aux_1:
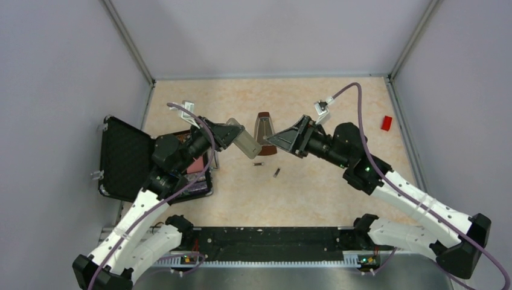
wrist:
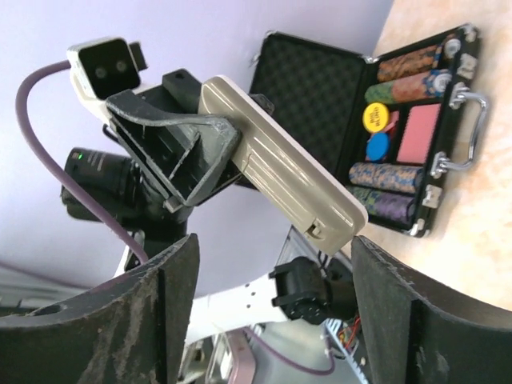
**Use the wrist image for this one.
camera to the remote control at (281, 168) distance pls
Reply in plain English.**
The depth of the remote control at (281, 168) is 204 mm.

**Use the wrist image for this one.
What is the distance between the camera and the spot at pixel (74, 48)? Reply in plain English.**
In camera coordinates, the spot at pixel (74, 48) has a depth of 276 mm.

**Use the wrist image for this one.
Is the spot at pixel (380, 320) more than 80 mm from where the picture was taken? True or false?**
true

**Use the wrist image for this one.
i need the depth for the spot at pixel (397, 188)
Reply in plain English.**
The spot at pixel (397, 188) sits 491 mm from the camera.

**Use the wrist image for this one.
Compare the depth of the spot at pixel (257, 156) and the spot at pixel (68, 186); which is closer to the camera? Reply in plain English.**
Out of the spot at pixel (257, 156) and the spot at pixel (68, 186), closest to the camera is the spot at pixel (257, 156).

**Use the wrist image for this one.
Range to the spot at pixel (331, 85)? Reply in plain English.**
The camera's distance to the spot at pixel (331, 85) comes out to 652 mm.

